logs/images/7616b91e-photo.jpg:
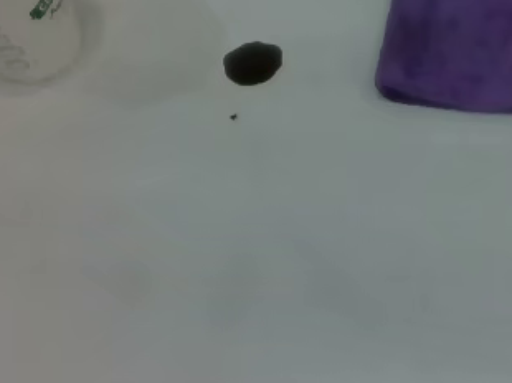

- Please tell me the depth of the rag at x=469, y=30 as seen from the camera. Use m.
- 0.599 meters
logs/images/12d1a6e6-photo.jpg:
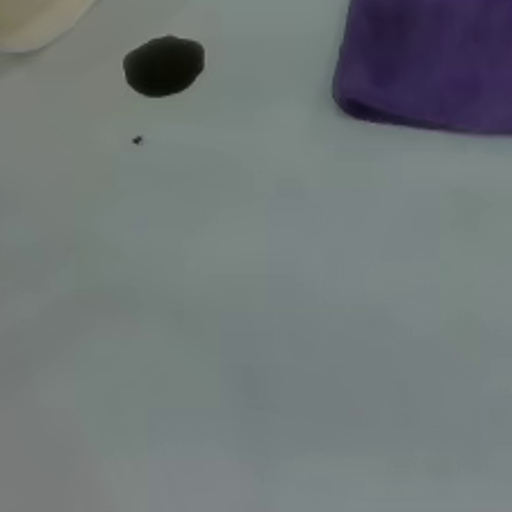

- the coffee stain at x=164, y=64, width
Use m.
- 0.035 meters
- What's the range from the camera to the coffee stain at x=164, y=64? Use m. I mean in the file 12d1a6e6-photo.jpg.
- 0.610 meters
